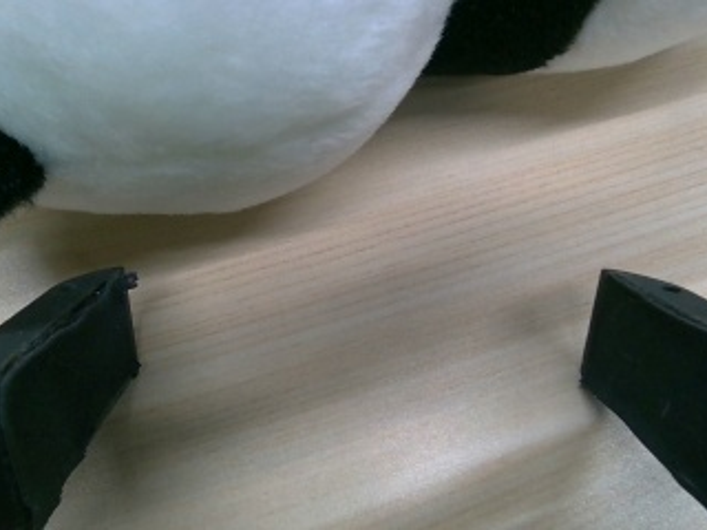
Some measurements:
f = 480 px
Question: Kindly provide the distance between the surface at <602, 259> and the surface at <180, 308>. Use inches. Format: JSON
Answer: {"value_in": 4.0}

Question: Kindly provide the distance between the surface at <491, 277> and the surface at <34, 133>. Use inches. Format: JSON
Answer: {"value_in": 3.7}

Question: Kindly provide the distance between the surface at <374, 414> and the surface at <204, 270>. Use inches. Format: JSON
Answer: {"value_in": 2.0}

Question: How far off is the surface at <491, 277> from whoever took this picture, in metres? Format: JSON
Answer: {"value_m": 0.116}

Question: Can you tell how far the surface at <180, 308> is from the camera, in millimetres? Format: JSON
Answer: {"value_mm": 106}

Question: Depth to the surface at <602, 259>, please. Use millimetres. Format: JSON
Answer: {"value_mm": 120}

